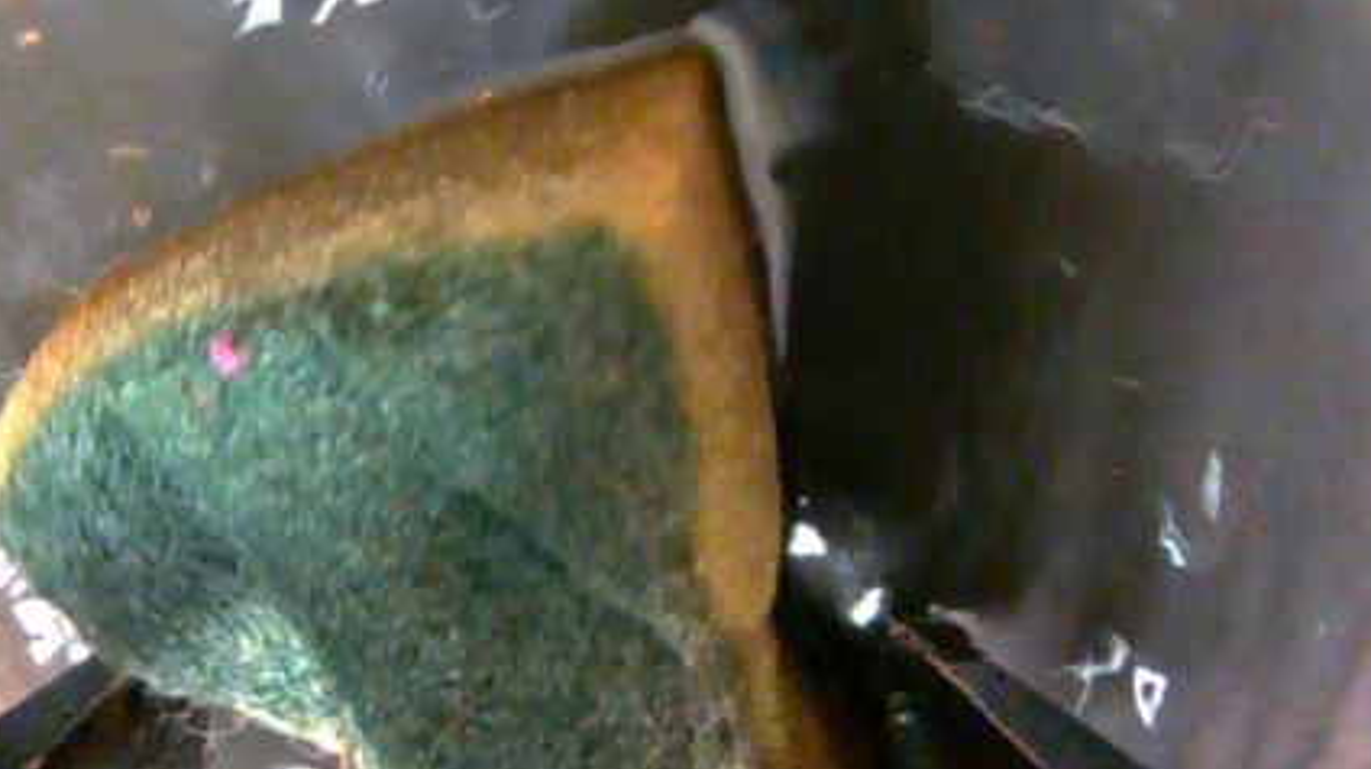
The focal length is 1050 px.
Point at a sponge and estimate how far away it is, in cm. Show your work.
Pixel: (389, 489)
Endpoints: (69, 610), (771, 457)
Span in pixels = √((771 - 69)² + (610 - 457)²) = 718 px
Physical span ≈ 5.0 cm
Distance from the camera = focal length × physical span / span in pixels = 1050 × 5.0 / 718 = 7.3 cm
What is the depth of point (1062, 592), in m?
0.086
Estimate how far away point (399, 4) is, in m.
0.076
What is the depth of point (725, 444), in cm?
6.9
